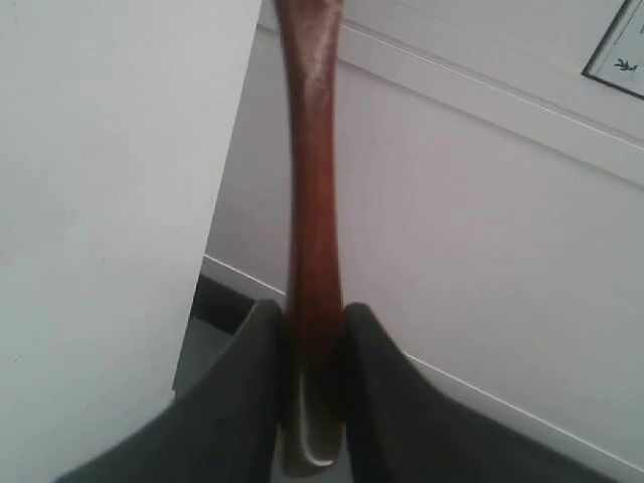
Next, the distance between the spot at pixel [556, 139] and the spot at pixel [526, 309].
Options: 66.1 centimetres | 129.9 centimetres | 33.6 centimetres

33.6 centimetres

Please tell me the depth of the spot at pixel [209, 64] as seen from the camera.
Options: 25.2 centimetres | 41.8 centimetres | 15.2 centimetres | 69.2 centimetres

41.8 centimetres

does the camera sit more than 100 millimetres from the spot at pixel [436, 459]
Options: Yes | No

No

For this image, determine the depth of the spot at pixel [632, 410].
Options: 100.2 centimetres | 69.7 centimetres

100.2 centimetres

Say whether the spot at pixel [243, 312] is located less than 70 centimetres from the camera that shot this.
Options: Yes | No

No

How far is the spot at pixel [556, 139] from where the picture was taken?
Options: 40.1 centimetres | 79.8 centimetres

79.8 centimetres

